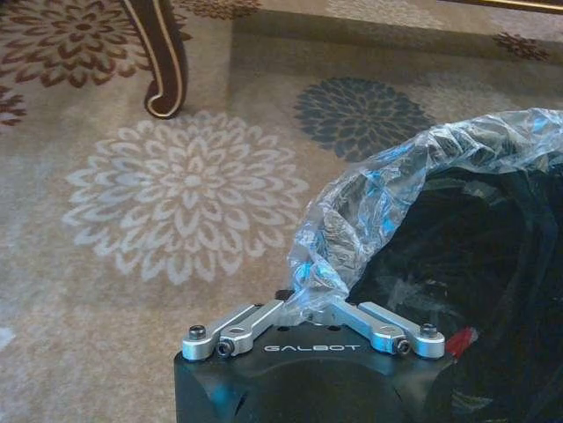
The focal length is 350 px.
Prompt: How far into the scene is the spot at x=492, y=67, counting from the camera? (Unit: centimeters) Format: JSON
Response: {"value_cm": 115.8}

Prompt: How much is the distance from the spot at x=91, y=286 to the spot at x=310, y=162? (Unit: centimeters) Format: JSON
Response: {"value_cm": 47.7}

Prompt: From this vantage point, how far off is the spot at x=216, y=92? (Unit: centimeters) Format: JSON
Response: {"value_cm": 87.2}

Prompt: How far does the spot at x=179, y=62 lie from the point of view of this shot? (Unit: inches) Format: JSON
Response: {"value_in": 27.4}

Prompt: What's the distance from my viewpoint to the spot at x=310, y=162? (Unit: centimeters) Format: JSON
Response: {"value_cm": 75.9}

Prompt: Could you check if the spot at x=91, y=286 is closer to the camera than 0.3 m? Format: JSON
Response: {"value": false}

